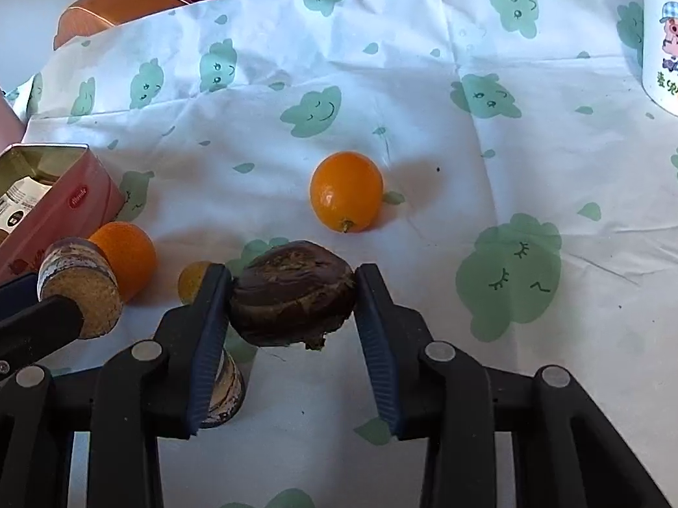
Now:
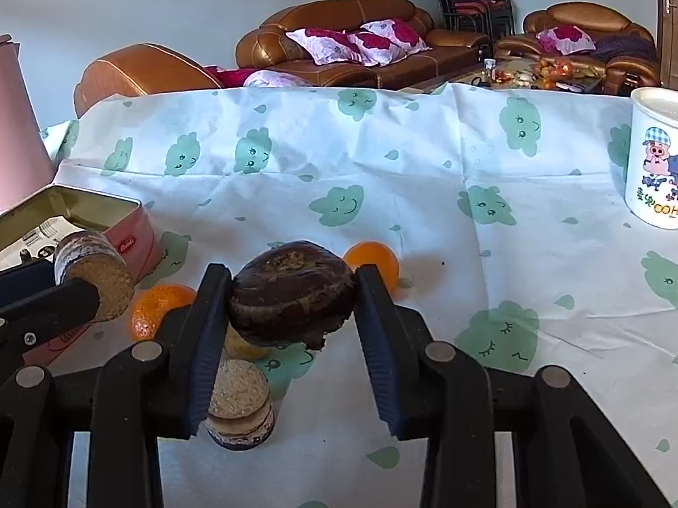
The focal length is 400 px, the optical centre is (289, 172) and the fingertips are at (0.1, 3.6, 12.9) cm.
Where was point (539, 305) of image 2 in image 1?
[560, 216]
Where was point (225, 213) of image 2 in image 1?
[189, 140]
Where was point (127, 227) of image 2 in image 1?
[77, 176]
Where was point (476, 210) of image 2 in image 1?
[473, 102]
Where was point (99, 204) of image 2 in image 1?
[63, 155]
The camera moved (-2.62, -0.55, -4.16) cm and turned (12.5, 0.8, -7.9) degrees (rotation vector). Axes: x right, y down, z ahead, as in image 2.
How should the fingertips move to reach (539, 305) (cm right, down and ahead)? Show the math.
Same point in image 1: (560, 216)
Lens distortion: too large to triangulate
Estimated depth ≈ 19.1 cm
Right of the camera ≈ 14.7 cm
Down from the camera ≈ 7.8 cm
From the fingertips = (right, down, depth) - fingertips = (14.7, 7.8, 19.1) - (0.1, 3.6, 12.9) = (14.6, 4.2, 6.2) cm
Between the fingers? no
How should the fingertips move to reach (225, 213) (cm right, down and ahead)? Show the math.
Same point in image 1: (189, 140)
Lens distortion: small
With the camera's turn undone = (189, 140) rotated by (-12.5, -0.8, 7.9) degrees = (182, 213)
Shift in x = 182 - 225 = -43 px
Pixels from centre = 182 - 289 = -107 px
Depth = (focal length * move right - pixels from centre * move ahead) / shift = (400 * (-2.62) - (-107) * (-4.16)) / (-43) = (-1048 - 445.12) / (-43) = -1493.12 / (-43) = 34.7 cm
Right of the camera = (x - centre x) * depth / focal length = (225 - 289) * 34.7 / 400 = -5.6 cm
Down from the camera = (y - centre y) * depth / focal length = (213 - 172) * 34.7 / 400 = 3.6 cm
From the fingertips = (right, down, depth) - fingertips = (-5.6, 3.6, 34.7) - (0.1, 3.6, 12.9) = (-5.7, 0.0, 21.8) cm
Between the fingers? no
